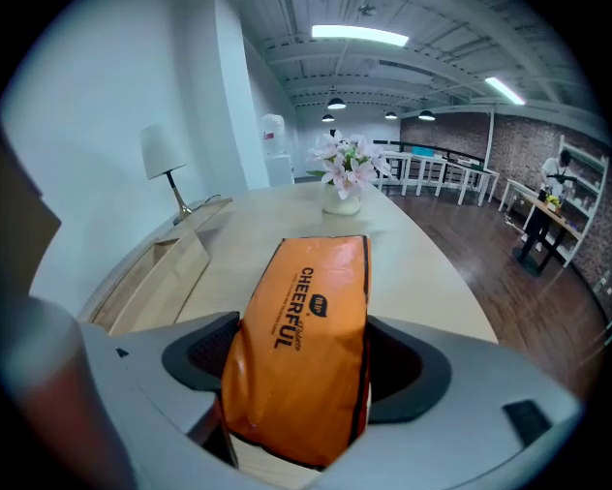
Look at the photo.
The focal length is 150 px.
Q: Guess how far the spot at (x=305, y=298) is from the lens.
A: 10 cm.
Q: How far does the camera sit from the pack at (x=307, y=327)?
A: 9 cm.
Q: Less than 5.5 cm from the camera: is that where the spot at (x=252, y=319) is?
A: No.
